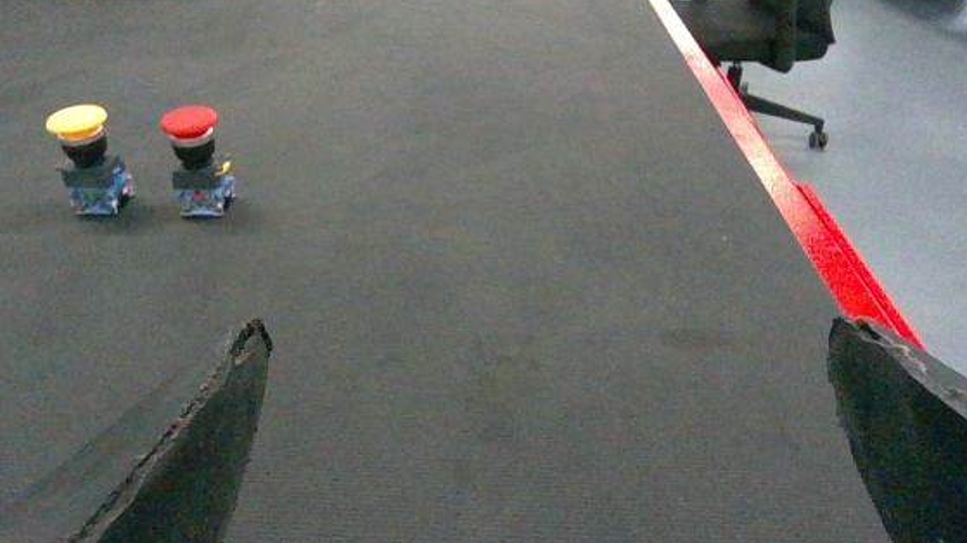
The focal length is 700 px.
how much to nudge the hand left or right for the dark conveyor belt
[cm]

2.7 centimeters right

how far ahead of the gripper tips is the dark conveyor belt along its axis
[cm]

26.4 centimeters

